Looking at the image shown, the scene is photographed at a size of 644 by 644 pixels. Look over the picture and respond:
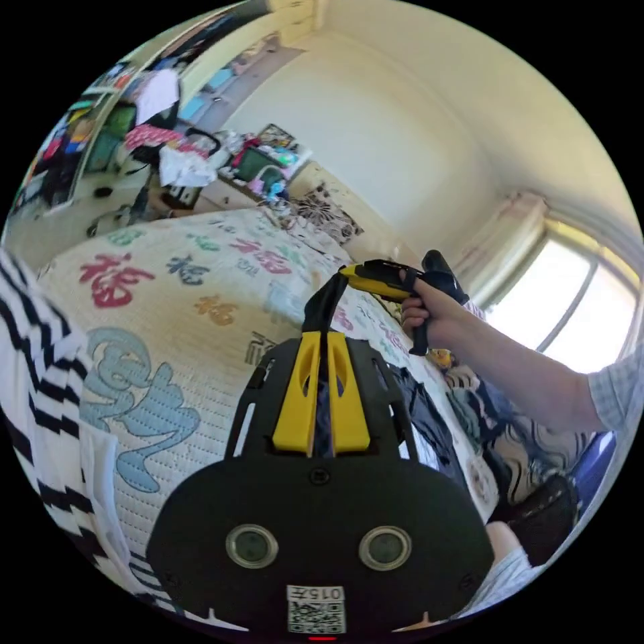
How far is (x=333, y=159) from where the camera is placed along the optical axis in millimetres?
1910

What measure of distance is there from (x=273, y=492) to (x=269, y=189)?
92.86 inches

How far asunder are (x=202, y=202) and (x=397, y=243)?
2588 mm

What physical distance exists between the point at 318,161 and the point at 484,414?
3185 millimetres

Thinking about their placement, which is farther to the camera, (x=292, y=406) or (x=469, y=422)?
(x=469, y=422)

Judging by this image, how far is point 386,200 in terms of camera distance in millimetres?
2243

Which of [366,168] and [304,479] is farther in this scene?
[366,168]

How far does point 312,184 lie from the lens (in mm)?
1987

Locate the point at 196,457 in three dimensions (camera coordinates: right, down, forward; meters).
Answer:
(-0.128, 0.129, 0.137)

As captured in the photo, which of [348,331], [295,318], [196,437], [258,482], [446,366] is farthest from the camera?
[446,366]

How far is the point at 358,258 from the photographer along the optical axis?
96.98 inches

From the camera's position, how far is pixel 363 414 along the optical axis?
0.07m

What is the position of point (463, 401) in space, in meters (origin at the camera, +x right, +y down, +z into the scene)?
(0.991, 0.509, 1.065)

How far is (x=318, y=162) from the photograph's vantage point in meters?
1.92

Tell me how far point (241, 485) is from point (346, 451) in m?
0.04

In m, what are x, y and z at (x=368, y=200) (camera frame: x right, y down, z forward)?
(0.621, -1.791, 2.236)

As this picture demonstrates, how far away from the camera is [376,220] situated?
2341mm

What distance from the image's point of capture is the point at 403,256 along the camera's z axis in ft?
8.67

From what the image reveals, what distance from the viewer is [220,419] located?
0.609 feet

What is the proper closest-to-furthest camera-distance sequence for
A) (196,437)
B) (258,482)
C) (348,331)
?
(258,482) → (196,437) → (348,331)

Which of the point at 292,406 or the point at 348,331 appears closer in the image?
the point at 292,406

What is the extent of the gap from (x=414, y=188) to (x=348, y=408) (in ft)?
10.53

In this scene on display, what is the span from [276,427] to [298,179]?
2713 mm
